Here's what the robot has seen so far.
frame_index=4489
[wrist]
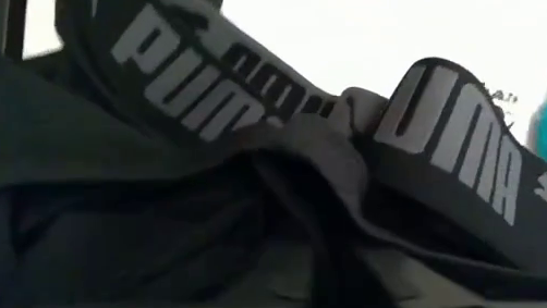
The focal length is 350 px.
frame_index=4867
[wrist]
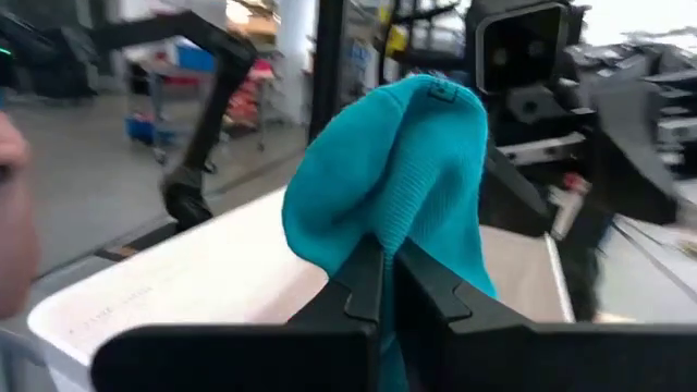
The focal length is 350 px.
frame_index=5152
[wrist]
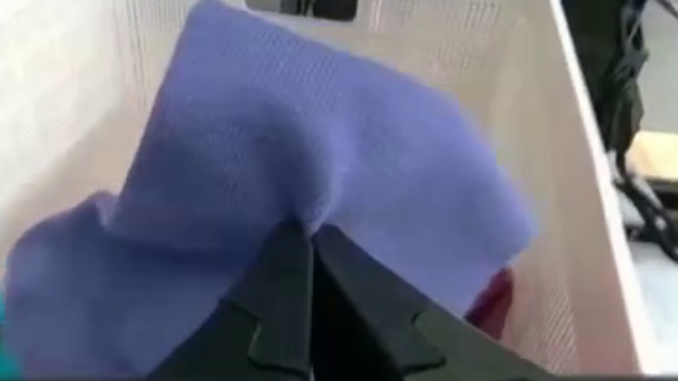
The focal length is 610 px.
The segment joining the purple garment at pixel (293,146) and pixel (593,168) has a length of 11.8 cm.
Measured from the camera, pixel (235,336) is 6.5 cm away.
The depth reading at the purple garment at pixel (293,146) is 10.8 cm.
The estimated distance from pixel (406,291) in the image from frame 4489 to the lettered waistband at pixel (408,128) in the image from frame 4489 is 4.9 cm.
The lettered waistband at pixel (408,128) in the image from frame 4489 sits 9.5 cm from the camera.
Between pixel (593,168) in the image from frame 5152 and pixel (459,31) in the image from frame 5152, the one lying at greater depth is pixel (459,31) in the image from frame 5152.
